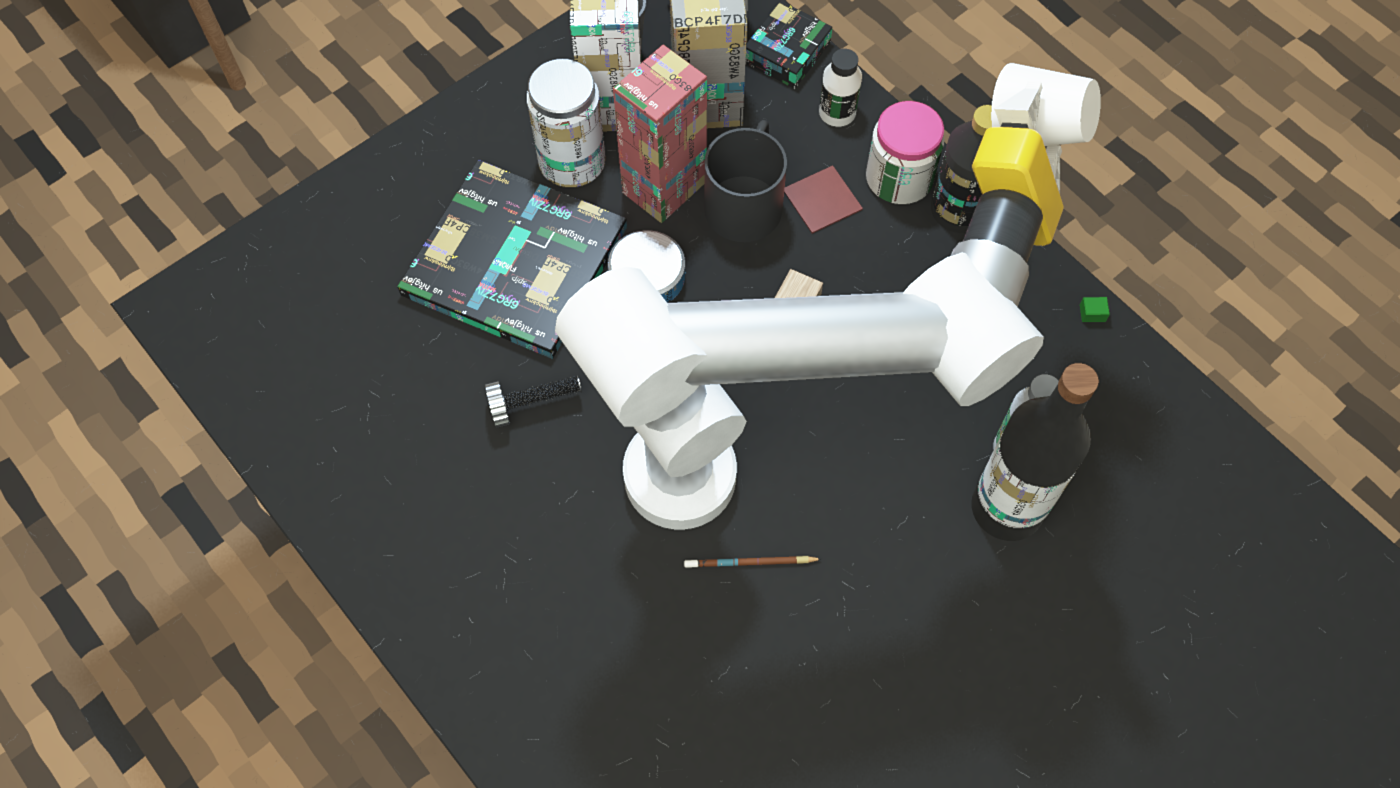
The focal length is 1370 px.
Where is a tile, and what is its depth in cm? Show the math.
Position in the image: (822, 199)
Endpoints: (797, 211), (847, 187)
Span in pixels = √((847 - 797)² + (211 - 187)²) = 55 px
Physical span ≈ 6.6 cm
Depth = focal length × physical span / span in pixels = 1370 × 6.6 / 55 = 164.4 cm
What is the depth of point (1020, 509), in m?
1.331
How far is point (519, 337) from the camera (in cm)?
148.8
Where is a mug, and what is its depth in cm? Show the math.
Position in the image: (744, 173)
Endpoints: (745, 128), (745, 241)
Span in pixels = 241 - 128 = 113 px
Physical span ≈ 12.5 cm
Depth = focal length × physical span / span in pixels = 1370 × 12.5 / 113 = 151.5 cm
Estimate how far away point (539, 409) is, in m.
1.474
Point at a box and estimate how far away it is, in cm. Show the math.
Position in the image: (661, 132)
Endpoints: (617, 134), (706, 134)
Span in pixels = 706 - 617 = 89 px
Physical span ≈ 9.8 cm
Depth = focal length × physical span / span in pixels = 1370 × 9.8 / 89 = 150.9 cm
